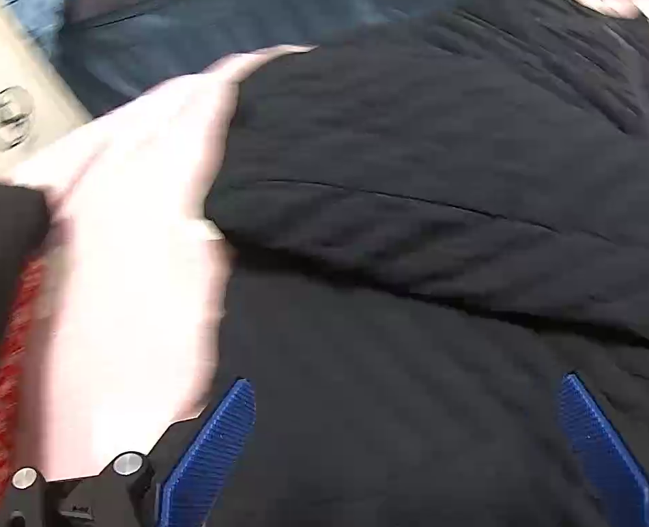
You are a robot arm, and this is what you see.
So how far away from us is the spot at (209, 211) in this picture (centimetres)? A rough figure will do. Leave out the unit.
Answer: 30
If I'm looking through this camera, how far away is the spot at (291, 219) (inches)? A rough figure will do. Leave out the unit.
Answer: 11
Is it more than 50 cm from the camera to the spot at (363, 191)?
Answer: no
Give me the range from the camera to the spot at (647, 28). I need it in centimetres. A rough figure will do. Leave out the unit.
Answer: 32
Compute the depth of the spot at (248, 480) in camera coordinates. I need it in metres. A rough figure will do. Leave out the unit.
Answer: 0.24
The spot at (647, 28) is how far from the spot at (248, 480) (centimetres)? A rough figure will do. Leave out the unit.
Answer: 60
